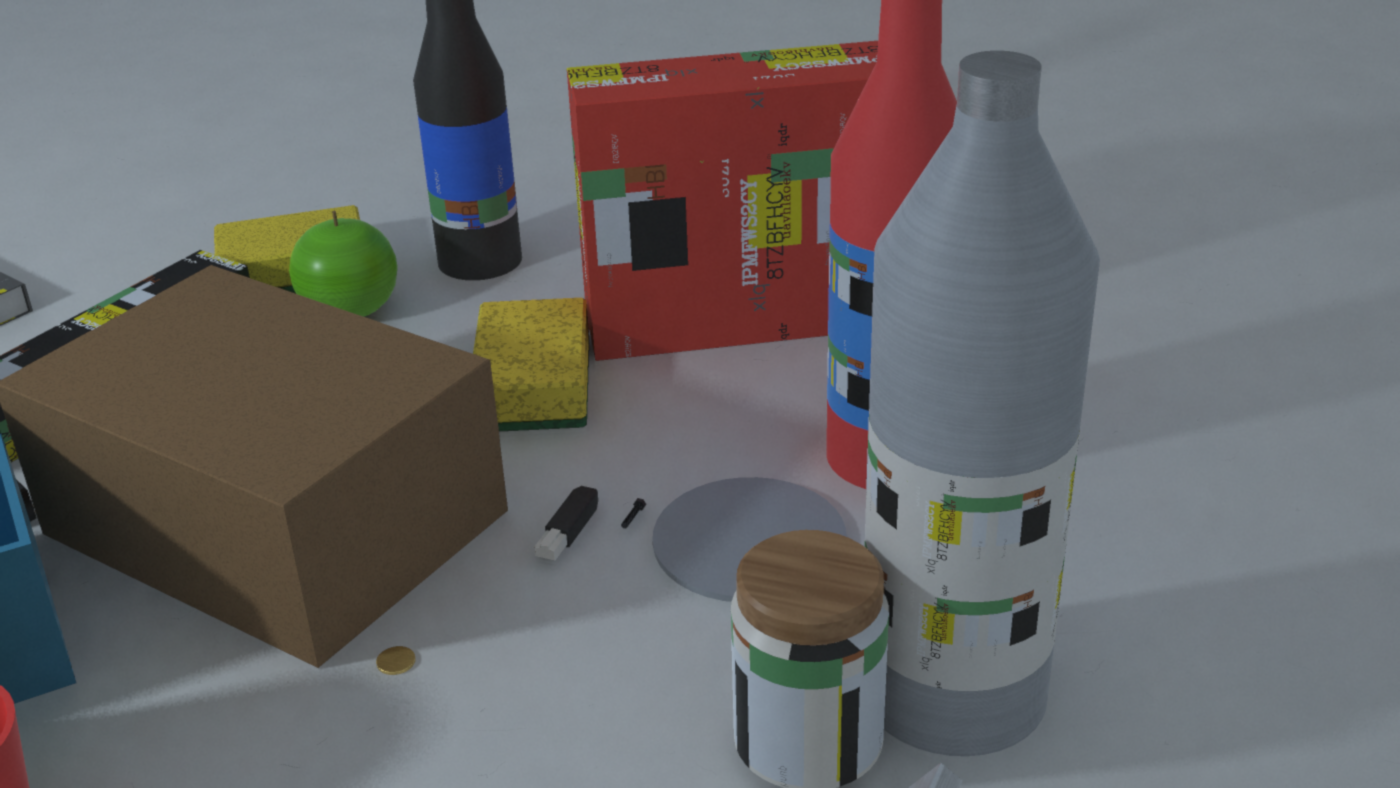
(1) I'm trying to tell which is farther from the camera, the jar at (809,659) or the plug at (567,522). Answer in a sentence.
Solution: It would be the plug.
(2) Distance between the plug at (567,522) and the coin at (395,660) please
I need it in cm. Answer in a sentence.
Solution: They're about 12.3 centimetres apart.
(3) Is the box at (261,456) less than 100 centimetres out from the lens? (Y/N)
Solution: Y.
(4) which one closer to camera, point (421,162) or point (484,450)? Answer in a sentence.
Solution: Point (484,450) is nearer the lens.
